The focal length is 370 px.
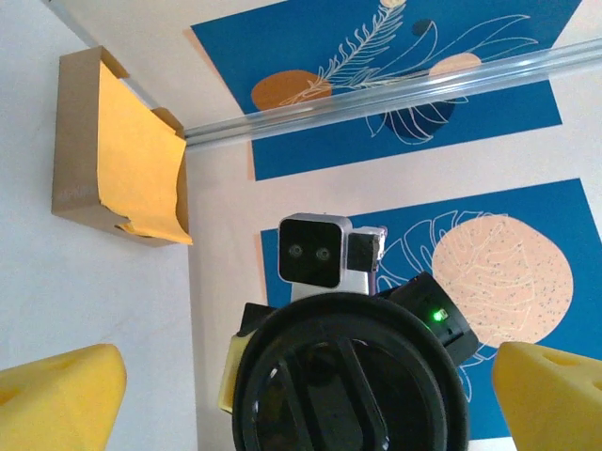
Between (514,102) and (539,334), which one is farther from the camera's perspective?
(514,102)

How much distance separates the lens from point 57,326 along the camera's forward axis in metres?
0.378

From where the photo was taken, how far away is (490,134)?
0.725 m

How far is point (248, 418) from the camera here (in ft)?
0.437

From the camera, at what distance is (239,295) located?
737mm

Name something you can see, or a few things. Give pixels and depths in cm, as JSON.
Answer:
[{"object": "black lid", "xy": [348, 380], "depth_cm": 12.5}]

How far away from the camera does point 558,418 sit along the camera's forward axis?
0.234 feet

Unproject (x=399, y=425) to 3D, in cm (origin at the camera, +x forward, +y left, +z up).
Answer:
(12.2, -3.3, -6.7)

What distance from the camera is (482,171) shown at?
28.11 inches

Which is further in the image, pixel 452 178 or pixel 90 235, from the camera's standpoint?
pixel 452 178

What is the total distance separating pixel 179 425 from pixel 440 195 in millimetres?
606

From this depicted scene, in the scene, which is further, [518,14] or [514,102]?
[514,102]

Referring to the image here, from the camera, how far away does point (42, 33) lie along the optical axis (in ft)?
1.404

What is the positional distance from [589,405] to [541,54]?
0.844 metres

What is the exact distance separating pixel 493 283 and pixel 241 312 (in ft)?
1.561

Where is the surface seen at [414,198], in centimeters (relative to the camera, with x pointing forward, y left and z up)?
(72.6, -22.1, 5.1)

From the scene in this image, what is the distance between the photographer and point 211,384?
27.67 inches

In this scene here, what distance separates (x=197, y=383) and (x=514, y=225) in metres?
0.672
